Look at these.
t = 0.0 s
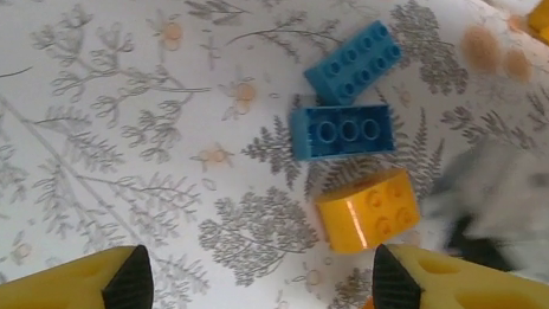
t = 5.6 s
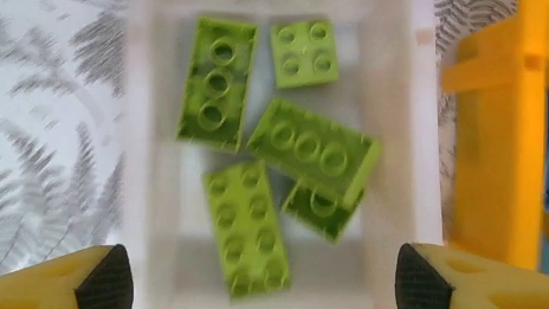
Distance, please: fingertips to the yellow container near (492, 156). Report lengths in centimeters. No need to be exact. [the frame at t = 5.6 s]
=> 16
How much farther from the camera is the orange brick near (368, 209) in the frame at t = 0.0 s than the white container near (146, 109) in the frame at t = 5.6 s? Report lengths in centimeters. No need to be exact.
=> 9
